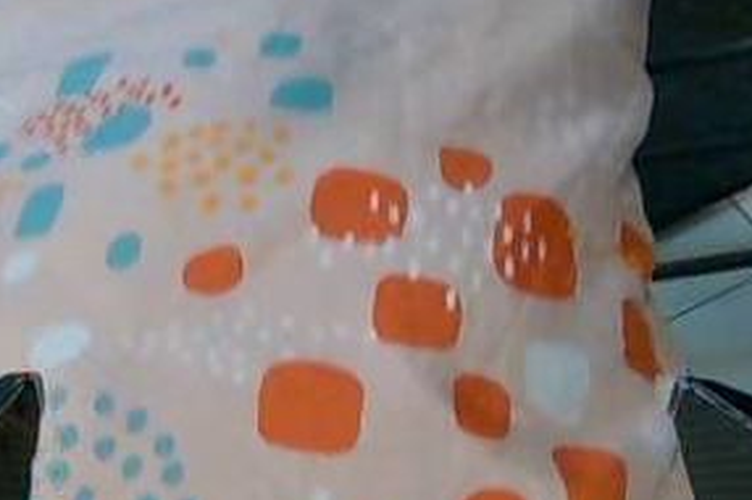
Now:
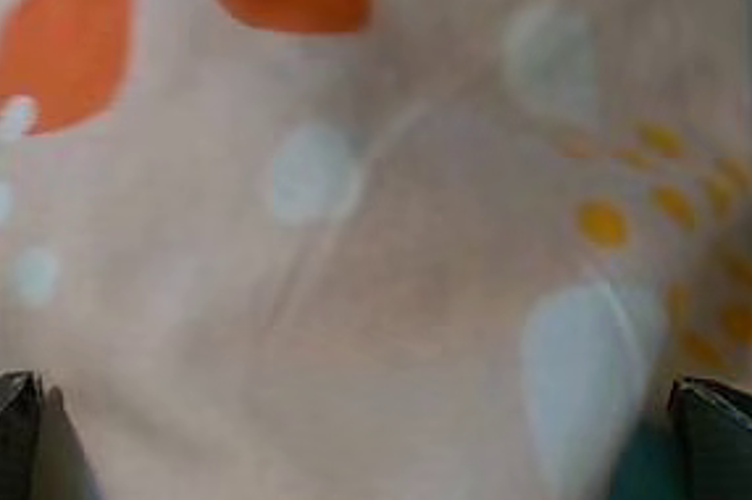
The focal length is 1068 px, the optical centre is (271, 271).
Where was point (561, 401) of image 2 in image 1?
out of view
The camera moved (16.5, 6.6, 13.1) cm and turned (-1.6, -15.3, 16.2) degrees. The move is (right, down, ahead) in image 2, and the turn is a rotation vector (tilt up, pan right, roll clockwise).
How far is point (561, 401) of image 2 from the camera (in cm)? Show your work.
In image 1: out of view, so can't triangulate
Depth: about 10.4 cm
